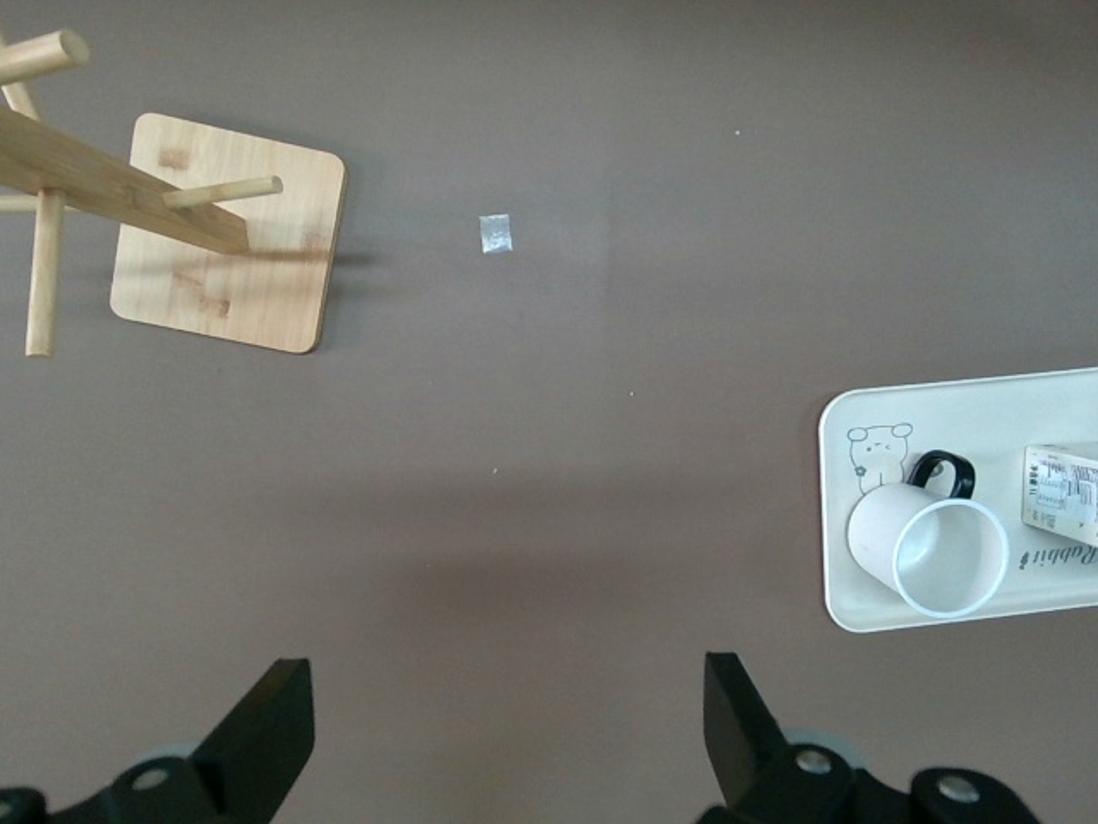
Tell me how wide the cup near x=935, y=548 is. Use a full sentence. Answer: Edge to edge, the cup near x=935, y=548 spans 9.8 centimeters.
Tell me the distance between the tray near x=985, y=419 and the cup near x=935, y=548. Use a full sentence. Answer: distance from the tray near x=985, y=419 to the cup near x=935, y=548 is roughly 12.2 centimeters
Range to the tray near x=985, y=419? Use a full sentence. Answer: The z-distance from the camera to the tray near x=985, y=419 is 58.4 centimeters.
